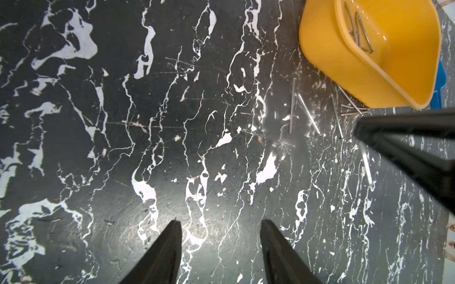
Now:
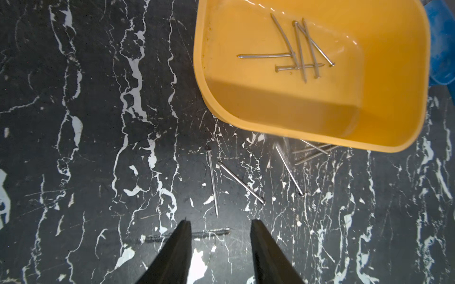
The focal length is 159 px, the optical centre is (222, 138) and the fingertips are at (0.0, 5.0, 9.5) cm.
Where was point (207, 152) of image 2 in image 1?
[292, 80]
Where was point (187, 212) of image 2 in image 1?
[271, 120]
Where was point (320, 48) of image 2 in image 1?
[367, 36]
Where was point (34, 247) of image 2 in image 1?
[162, 104]
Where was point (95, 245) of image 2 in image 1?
[206, 121]
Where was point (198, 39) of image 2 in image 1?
out of view
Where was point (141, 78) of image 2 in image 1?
[260, 4]
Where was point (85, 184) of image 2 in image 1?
[209, 68]
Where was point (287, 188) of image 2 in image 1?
[333, 131]
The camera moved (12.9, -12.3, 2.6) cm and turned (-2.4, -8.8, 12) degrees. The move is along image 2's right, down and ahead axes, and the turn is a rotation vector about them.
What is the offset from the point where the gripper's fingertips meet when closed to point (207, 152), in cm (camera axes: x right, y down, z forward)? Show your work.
Same point in image 1: (292, 80)
Lens distortion: small
With the camera's turn undone = (292, 80) rotated by (2.4, 8.8, -12) degrees = (309, 50)
Parallax in x = 309 - 207 = 102 px
Pixels from centre = 309 - 222 = 87 px
Depth = (focal length * move right - pixels from centre * move ahead) / parallax = (159 * 12.9 - 87 * 2.6) / 102 = (2051.1 - 226.2) / 102 = 1824.9 / 102 = 17.9 cm
Right of the camera ≈ -1.6 cm
Down from the camera ≈ 1.4 cm
Offset = (right, down, depth) - fingertips = (-1.6, 1.4, 17.9) - (0.0, 5.0, 9.5) = (-1.6, -3.6, 8.4) cm
Would closing now pinch that exact spot? no
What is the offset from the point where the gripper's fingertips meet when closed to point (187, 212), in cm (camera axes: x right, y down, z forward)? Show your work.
Same point in image 1: (271, 120)
Lens distortion: small
With the camera's turn undone = (271, 120) rotated by (2.4, 8.8, -12) degrees = (294, 99)
Parallax in y = 99 - 212 = -113 px
Pixels from centre = 99 - 138 = -39 px
Depth = (focal length * move down - pixels from centre * move ahead) / parallax = (159 * (-12.3) - (-39) * 2.6) / (-113) = (-1955.7 - (-101.4)) / (-113) = -1854.3 / (-113) = 16.4 cm
Right of the camera ≈ -3.6 cm
Down from the camera ≈ 7.2 cm
Offset = (right, down, depth) - fingertips = (-3.6, 7.2, 16.4) - (0.0, 5.0, 9.5) = (-3.6, 2.2, 6.9) cm
Would closing now pinch that exact spot? no
